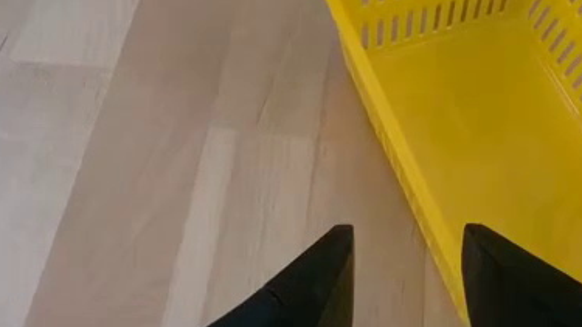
Input: How much further from the lens than the point at x=368, y=313 is the point at x=230, y=148?
Output: 0.032 metres.
Input: does the point at x=103, y=24 sit closer to the lens than the point at x=72, y=208 does
(yes/no)
Output: No.
Input: nearer the camera? the point at x=522, y=270 or the point at x=103, y=95
Output: The point at x=522, y=270.
Input: How far would I have to move to get from the point at x=72, y=208 to the point at x=522, y=270 in a straight line?
Output: 0.179 metres.
Input: Tell me the distance from the viewpoint to the point at x=163, y=278.
Output: 0.195 metres.
Input: What is the Euclidean distance between the point at x=368, y=313 and the point at x=230, y=148?
Output: 0.088 metres.
